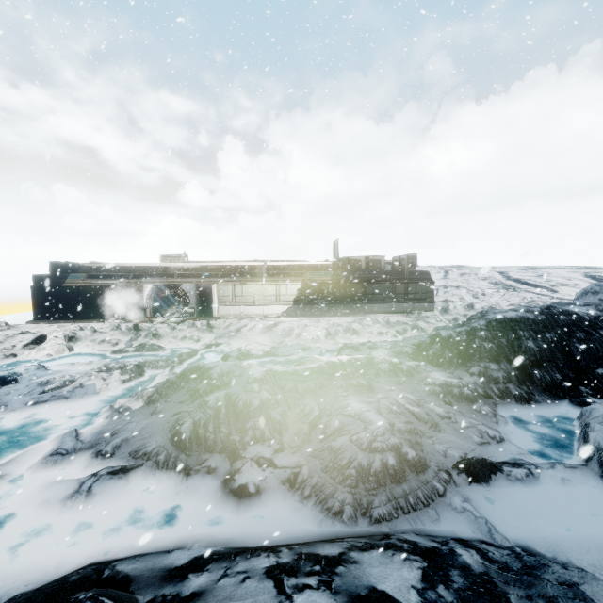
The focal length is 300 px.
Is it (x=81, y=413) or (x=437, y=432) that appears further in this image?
(x=81, y=413)

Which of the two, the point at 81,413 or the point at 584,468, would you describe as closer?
the point at 584,468

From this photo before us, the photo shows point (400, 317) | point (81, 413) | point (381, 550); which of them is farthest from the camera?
point (400, 317)

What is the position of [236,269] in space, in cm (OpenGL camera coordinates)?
(-577, 278, -2658)

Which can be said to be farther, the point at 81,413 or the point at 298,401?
the point at 81,413

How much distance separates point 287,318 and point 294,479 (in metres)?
18.3

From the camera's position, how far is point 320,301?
2495cm

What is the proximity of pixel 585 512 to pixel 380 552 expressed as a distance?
4755 millimetres

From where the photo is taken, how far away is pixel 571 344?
12648 millimetres

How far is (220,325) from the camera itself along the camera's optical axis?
23.1 meters

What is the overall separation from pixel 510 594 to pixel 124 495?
6.85 meters

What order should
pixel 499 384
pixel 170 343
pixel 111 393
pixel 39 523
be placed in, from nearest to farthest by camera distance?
pixel 39 523, pixel 499 384, pixel 111 393, pixel 170 343

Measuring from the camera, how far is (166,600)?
3518 mm

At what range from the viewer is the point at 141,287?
2373 centimetres

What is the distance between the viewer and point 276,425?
7836 millimetres

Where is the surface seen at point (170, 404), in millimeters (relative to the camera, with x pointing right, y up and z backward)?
(-3985, -3128, -9141)

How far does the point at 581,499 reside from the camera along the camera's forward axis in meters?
6.13

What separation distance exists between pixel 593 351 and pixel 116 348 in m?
24.1

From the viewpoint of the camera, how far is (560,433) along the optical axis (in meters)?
8.71

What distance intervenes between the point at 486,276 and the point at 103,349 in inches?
1847

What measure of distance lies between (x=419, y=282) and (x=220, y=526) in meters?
23.5

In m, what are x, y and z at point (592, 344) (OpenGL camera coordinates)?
(12.14, -1.79, -12.59)

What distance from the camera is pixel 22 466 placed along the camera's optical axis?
23.9ft
